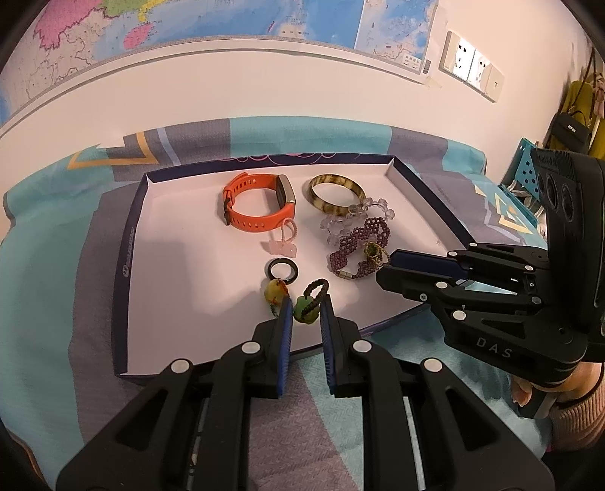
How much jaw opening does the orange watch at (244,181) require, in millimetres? About 60 millimetres.
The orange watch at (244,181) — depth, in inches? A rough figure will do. About 8 inches.
